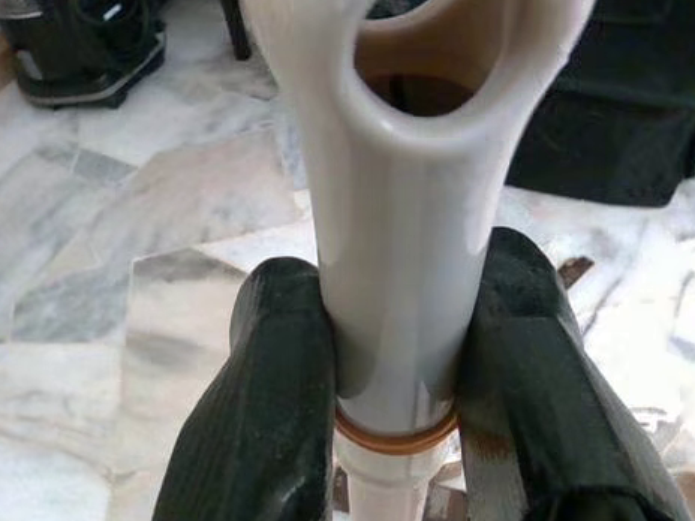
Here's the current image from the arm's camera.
nearer the camera, the spot at (53, 325) or the spot at (384, 285):
the spot at (384, 285)
nearer the camera, the spot at (199, 280) or the spot at (397, 199):
the spot at (397, 199)
nearer the camera, the spot at (550, 69) or the spot at (372, 415):
the spot at (550, 69)
